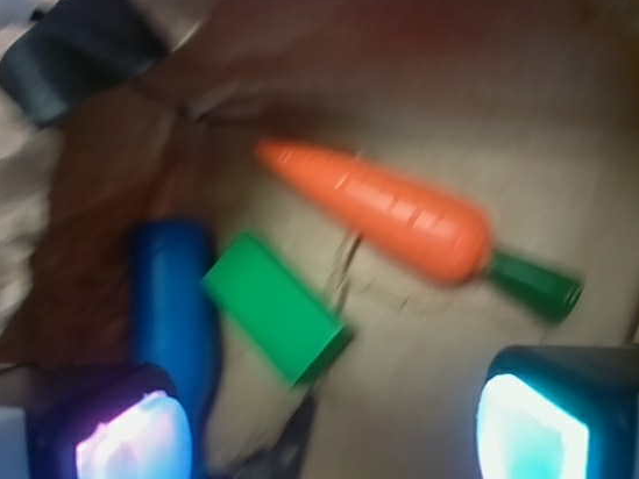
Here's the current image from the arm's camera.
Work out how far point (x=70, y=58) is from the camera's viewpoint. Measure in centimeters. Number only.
7.8
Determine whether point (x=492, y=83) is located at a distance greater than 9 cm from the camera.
yes
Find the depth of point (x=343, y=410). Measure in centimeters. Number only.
15.1
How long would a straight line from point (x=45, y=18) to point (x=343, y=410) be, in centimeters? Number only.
15.4
